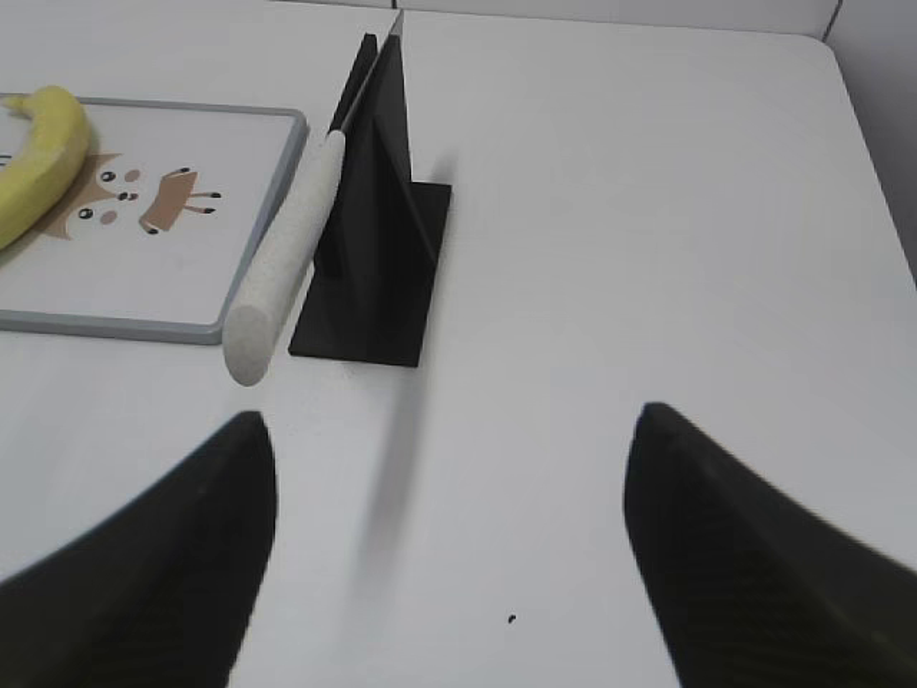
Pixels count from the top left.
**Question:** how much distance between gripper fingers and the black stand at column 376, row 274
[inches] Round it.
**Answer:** About 12 inches straight-line.

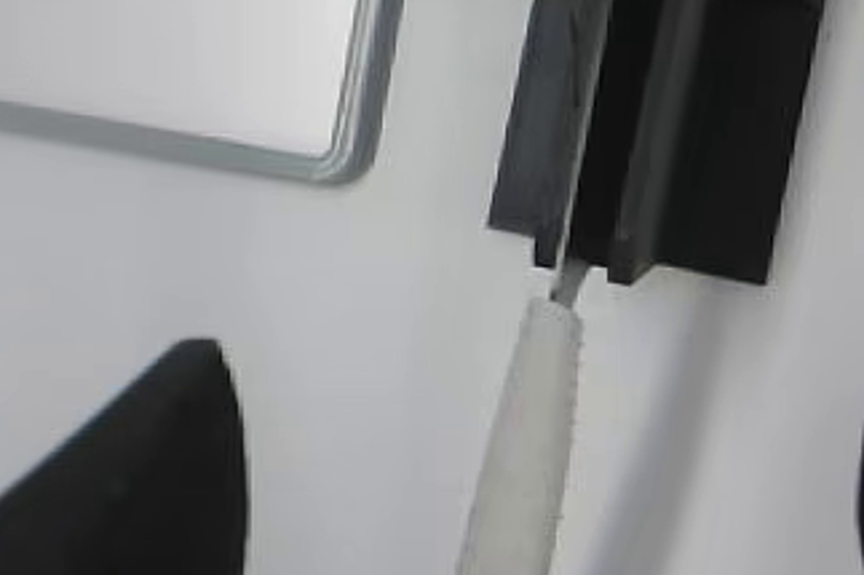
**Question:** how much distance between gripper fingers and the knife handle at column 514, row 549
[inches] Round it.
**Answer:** About 4 inches straight-line.

